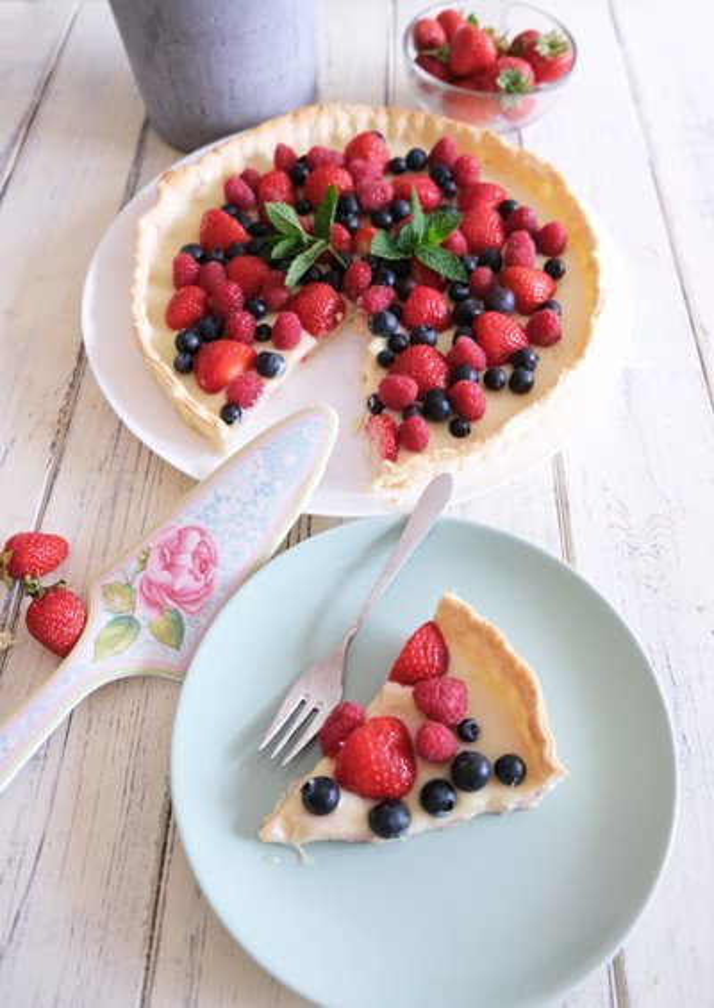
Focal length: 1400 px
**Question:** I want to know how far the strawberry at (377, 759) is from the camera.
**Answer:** The camera's distance to the strawberry at (377, 759) comes out to 562 millimetres.

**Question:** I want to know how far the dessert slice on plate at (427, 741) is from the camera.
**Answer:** The camera's distance to the dessert slice on plate at (427, 741) comes out to 566 millimetres.

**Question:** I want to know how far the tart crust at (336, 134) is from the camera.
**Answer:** The camera's distance to the tart crust at (336, 134) comes out to 835 millimetres.

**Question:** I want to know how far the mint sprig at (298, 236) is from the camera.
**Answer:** The camera's distance to the mint sprig at (298, 236) comes out to 755 millimetres.

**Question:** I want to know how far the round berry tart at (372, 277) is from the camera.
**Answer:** The camera's distance to the round berry tart at (372, 277) comes out to 751 millimetres.

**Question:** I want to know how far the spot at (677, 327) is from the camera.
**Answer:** The camera's distance to the spot at (677, 327) comes out to 766 millimetres.

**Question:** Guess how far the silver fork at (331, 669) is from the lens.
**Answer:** The silver fork at (331, 669) sits 598 millimetres from the camera.

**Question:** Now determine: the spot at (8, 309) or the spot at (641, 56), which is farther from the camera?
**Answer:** Between the spot at (8, 309) and the spot at (641, 56), the object deeper in the scene is the spot at (641, 56).

